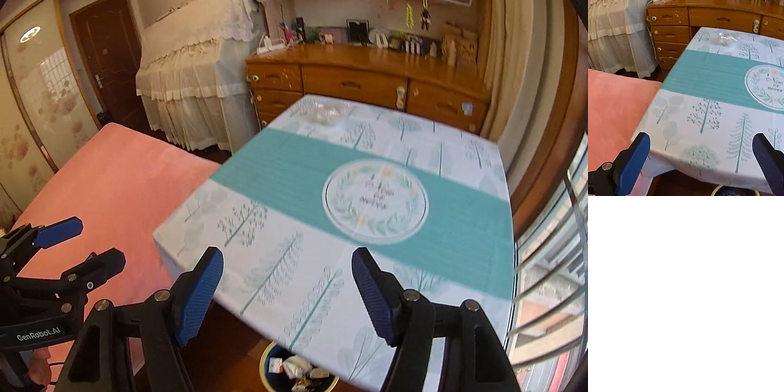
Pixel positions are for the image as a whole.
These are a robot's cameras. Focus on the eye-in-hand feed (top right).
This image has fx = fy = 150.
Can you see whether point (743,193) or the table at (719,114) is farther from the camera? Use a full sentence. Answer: Between point (743,193) and the table at (719,114), the object deeper in the scene is point (743,193).
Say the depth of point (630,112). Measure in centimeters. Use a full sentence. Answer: The range from the camera to point (630,112) is 60 cm.
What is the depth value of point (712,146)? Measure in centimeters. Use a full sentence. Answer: In camera coordinates, point (712,146) has a depth of 34 cm.
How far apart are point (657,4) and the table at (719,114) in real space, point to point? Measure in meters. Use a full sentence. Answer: The direct distance between point (657,4) and the table at (719,114) works out to 1.02 m.
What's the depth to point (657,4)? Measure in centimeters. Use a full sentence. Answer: The camera is separated from point (657,4) by 99 cm.
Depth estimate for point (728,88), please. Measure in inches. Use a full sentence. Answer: From the viewpoint of this photo, point (728,88) is 18 in away.
